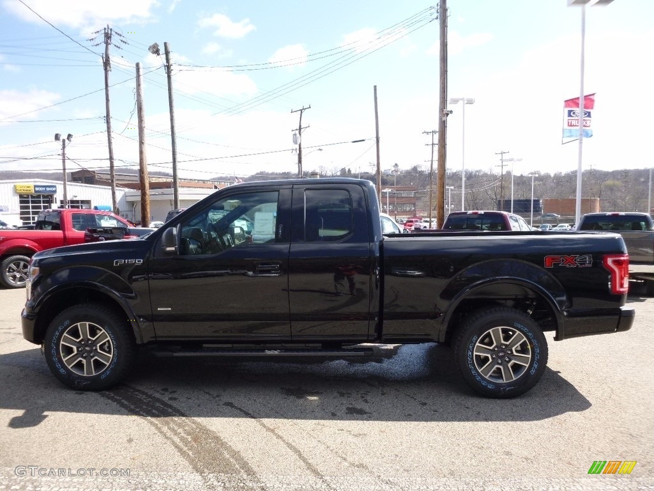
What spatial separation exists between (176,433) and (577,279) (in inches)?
145

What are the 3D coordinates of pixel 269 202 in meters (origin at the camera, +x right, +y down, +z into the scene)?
(-0.56, -0.41, 4.46)

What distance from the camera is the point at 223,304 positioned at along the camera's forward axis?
14.1ft

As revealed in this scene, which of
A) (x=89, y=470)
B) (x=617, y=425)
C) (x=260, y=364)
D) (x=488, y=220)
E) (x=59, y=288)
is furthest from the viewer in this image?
(x=488, y=220)

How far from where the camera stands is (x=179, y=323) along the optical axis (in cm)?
438

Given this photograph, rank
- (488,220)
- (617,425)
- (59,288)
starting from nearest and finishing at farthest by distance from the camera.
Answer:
1. (617,425)
2. (59,288)
3. (488,220)

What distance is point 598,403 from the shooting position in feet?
13.7

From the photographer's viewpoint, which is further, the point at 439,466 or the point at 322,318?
the point at 322,318

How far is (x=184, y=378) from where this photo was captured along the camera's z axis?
491 cm

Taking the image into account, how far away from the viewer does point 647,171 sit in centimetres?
7362

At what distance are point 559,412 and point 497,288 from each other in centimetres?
116

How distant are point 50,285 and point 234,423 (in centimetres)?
226

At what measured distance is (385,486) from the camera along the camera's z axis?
9.58ft

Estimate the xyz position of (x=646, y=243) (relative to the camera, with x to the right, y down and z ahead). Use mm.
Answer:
(6378, -32, 9266)

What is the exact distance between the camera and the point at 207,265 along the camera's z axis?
4.28 m

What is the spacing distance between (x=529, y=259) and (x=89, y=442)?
3.92m

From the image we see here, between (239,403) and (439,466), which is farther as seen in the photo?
(239,403)

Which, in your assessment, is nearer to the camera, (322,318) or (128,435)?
(128,435)

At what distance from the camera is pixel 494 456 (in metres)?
3.27

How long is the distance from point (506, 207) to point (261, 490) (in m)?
67.6

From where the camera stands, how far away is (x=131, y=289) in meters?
4.36

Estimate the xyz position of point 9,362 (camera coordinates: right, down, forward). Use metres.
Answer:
(-3.72, 1.37, 5.45)

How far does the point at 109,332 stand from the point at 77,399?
66 cm
